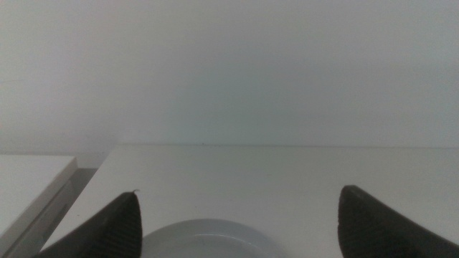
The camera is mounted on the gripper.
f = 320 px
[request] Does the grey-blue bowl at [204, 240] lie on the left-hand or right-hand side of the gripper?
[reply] left
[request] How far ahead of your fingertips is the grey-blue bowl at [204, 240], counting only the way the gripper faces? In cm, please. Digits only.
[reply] 22.3
